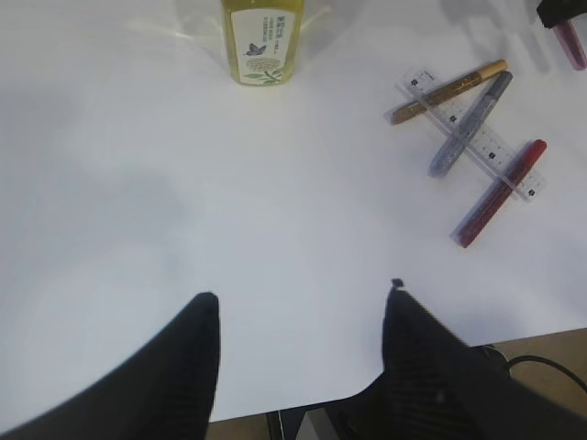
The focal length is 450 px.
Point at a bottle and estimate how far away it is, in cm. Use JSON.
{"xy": [261, 27], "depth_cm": 32.6}
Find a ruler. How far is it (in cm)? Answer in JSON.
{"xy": [488, 150], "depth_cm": 44.2}
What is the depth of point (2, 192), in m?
0.394
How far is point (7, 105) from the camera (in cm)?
40.6
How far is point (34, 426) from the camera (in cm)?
6.4
